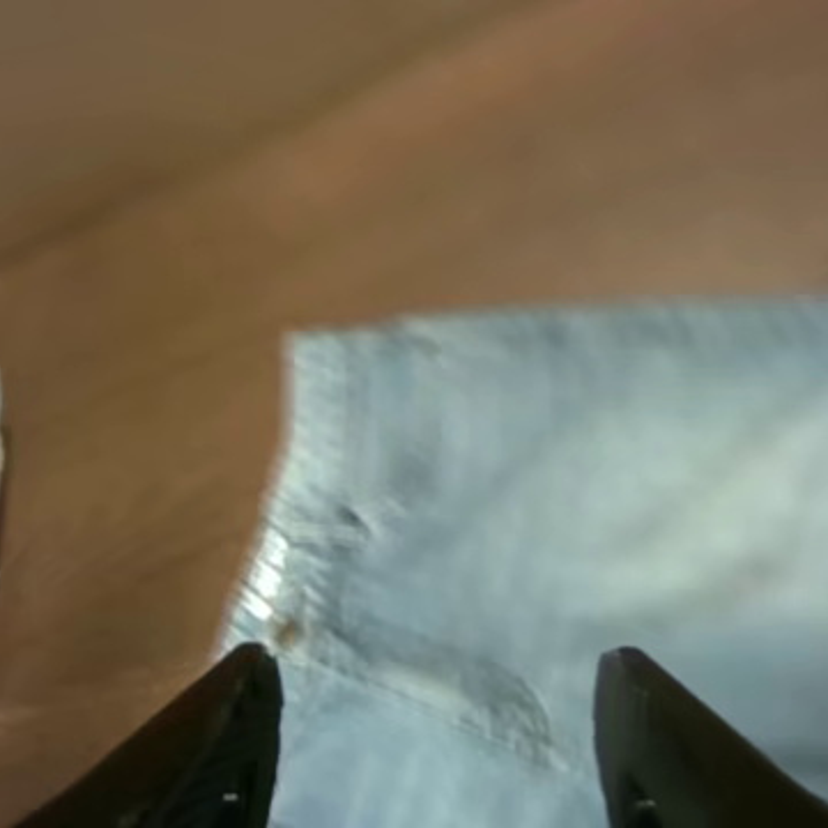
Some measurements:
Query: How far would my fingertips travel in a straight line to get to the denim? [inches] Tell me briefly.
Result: About 12.8 inches straight-line.
